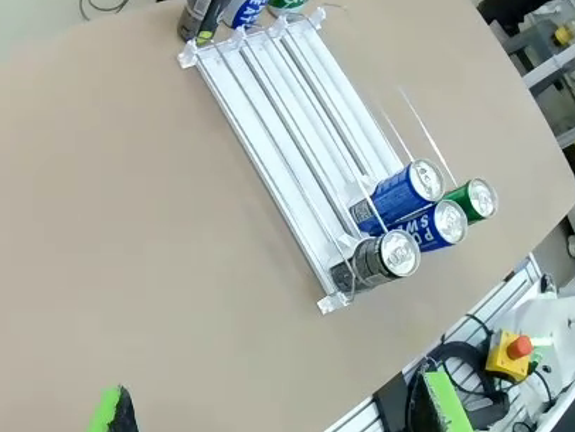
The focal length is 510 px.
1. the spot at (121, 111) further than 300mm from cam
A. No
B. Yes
B
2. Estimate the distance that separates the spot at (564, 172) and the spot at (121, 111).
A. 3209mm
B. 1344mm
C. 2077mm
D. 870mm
D
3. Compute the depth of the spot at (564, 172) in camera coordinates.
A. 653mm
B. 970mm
B
